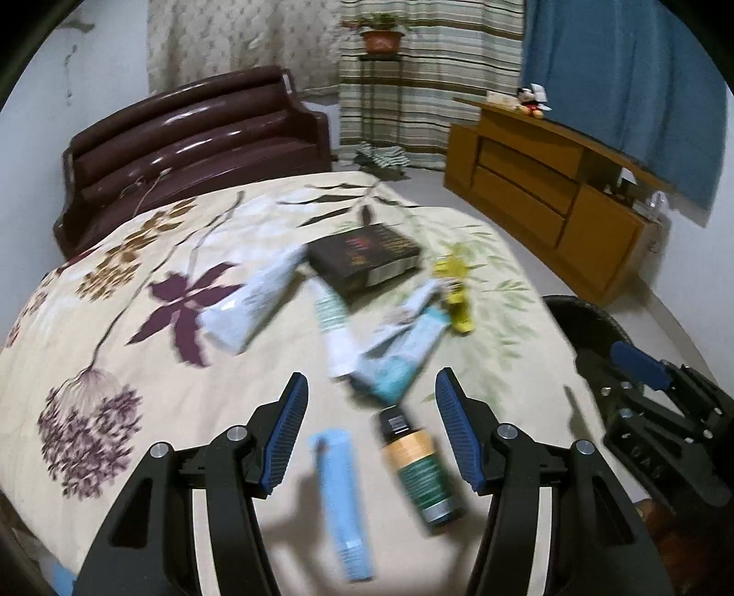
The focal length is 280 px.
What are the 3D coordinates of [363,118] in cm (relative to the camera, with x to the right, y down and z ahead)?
(-6.1, -146.7, 181.3)

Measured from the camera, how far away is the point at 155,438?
132mm

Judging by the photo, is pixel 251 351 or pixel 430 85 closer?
pixel 251 351

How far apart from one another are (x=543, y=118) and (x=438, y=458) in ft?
5.460

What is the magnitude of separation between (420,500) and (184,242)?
0.357 metres

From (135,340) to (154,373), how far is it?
53 mm

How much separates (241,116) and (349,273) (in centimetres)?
222.4

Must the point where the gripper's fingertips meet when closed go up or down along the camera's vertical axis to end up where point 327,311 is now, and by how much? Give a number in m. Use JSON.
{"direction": "up", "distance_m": 0.033}

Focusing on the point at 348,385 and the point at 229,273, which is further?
the point at 229,273

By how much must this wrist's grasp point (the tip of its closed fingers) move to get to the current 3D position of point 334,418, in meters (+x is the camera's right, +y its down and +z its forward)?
(-0.021, 0.031, 0.026)

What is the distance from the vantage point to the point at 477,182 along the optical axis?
153.4cm

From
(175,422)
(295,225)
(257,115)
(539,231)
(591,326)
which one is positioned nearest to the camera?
(175,422)

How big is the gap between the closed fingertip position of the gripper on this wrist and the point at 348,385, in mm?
46

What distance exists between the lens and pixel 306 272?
0.814 feet

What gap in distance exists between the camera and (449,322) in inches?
8.15

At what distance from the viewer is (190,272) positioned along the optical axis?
24.9 cm

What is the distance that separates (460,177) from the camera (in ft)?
5.434

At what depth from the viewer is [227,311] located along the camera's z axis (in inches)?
7.41

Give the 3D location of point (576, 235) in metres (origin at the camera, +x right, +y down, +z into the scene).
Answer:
(0.938, -0.330, 1.003)

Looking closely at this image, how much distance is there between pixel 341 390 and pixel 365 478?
0.058 m

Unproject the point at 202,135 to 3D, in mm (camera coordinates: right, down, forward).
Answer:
(-1224, -1251, 1478)

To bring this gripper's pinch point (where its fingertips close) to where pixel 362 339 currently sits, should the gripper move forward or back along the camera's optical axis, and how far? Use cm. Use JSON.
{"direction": "forward", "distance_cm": 6.6}

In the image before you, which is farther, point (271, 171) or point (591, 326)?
point (271, 171)

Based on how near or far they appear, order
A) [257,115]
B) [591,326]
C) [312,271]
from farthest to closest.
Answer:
[257,115] > [591,326] > [312,271]

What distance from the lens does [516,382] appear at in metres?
0.169

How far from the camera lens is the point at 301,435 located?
14.8cm

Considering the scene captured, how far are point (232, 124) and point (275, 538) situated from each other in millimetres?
2325
